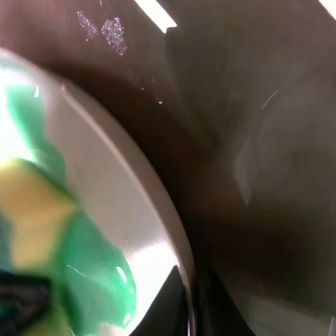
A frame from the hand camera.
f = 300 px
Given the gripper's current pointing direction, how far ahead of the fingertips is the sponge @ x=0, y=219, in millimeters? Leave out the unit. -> 20
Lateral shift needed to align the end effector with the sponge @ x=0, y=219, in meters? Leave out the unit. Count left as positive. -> +0.071
